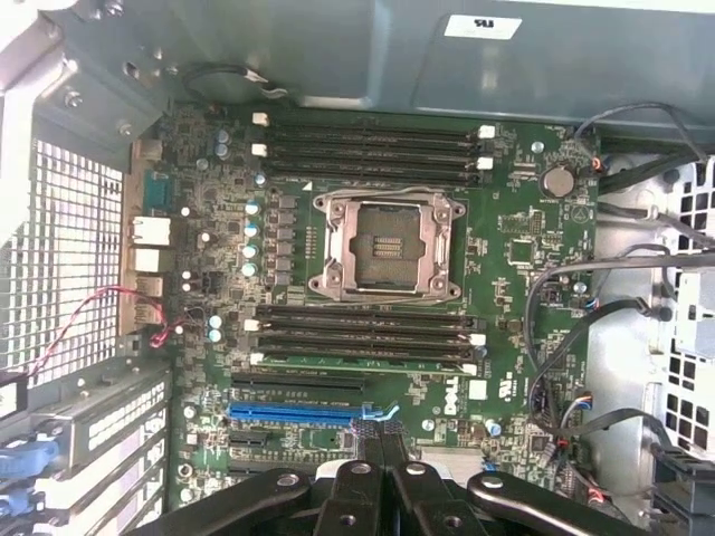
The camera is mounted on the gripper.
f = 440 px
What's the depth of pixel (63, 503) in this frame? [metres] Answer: The camera is 0.198 metres from pixel (63, 503).
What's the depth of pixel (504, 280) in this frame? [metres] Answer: The camera is 0.304 metres from pixel (504, 280).
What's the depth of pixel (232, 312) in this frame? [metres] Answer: The camera is 0.304 metres from pixel (232, 312).
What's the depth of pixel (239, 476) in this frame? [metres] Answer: The camera is 0.305 metres from pixel (239, 476).
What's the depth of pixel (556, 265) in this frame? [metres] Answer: The camera is 0.304 metres from pixel (556, 265).
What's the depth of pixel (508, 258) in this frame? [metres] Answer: The camera is 0.304 metres from pixel (508, 258).
